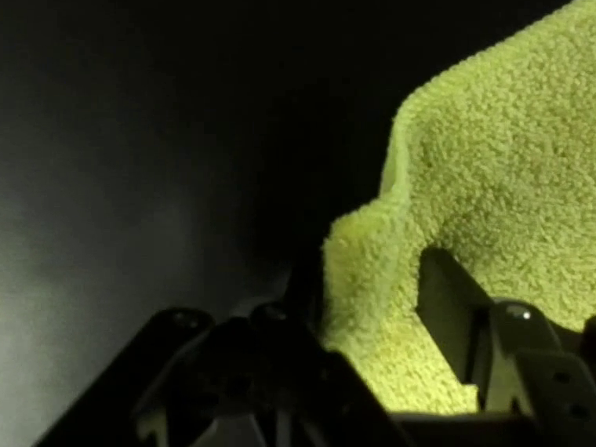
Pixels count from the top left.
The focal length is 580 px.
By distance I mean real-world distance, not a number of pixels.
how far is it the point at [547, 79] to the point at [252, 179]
~0.09 meters.
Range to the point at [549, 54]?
~0.16 meters.
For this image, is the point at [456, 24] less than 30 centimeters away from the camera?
Yes.
